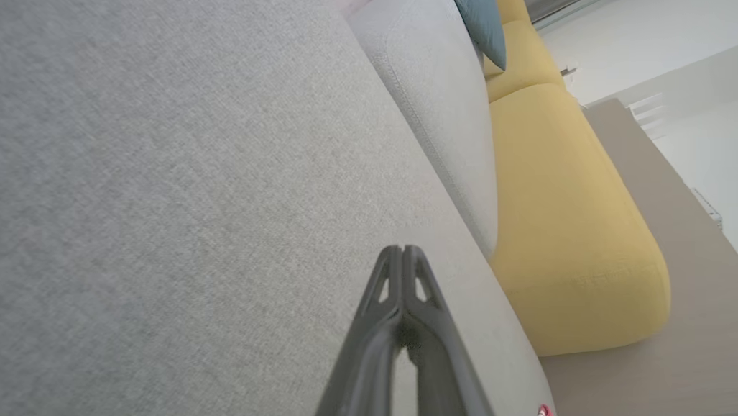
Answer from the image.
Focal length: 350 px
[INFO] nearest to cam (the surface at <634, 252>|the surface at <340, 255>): the surface at <340, 255>
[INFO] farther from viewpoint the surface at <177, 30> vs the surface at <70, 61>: the surface at <177, 30>
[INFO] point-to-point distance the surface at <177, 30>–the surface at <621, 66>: 91.4 inches
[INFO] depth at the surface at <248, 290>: 6.8 inches
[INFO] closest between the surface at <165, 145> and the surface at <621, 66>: the surface at <165, 145>
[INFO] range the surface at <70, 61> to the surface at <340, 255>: 6.2 inches
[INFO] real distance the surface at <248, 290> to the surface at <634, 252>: 32.2 inches
